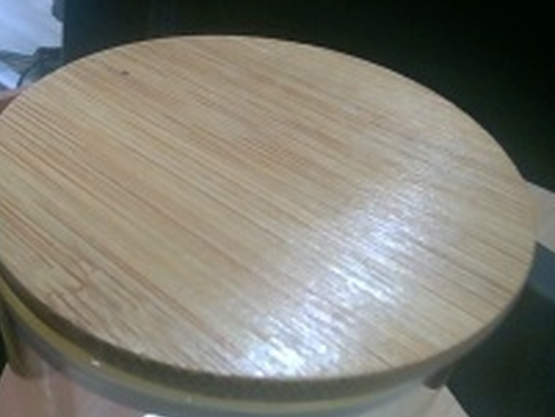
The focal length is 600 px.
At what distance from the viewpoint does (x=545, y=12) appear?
0.81 metres

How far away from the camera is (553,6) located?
2.624 ft

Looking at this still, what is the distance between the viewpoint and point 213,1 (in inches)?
52.48

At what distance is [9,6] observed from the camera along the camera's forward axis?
2415 millimetres

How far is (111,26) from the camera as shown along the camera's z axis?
157.2 cm

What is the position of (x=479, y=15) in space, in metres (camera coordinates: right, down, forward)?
(0.268, -0.264, 0.876)

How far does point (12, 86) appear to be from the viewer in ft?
5.90

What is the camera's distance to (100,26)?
5.116 feet

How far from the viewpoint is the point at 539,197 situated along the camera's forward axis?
1.572 feet

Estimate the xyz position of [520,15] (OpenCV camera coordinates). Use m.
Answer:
(0.304, -0.249, 0.832)

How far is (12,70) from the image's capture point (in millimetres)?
1908
